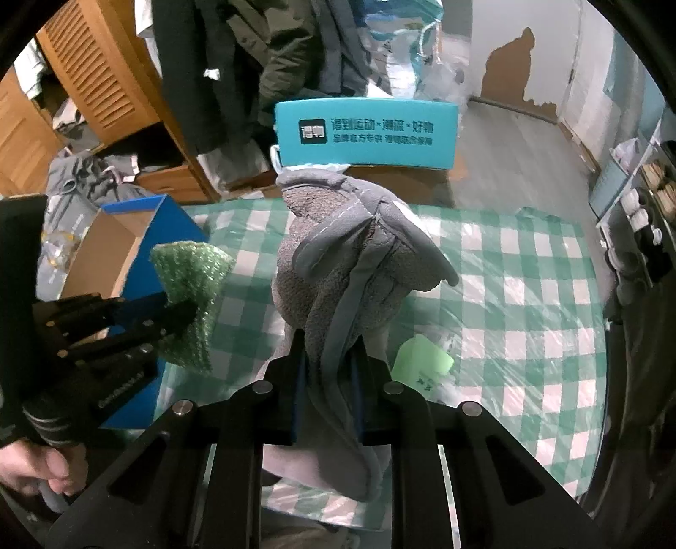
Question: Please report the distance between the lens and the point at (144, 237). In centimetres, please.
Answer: 25.1 centimetres.

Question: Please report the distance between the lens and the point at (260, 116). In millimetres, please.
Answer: 440 millimetres.

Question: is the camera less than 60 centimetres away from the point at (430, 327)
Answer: Yes.

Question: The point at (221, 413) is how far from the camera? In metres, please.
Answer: 0.068 metres.

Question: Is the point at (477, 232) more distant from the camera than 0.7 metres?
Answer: No.

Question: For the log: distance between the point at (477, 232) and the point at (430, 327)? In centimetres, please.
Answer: 14.3 centimetres.

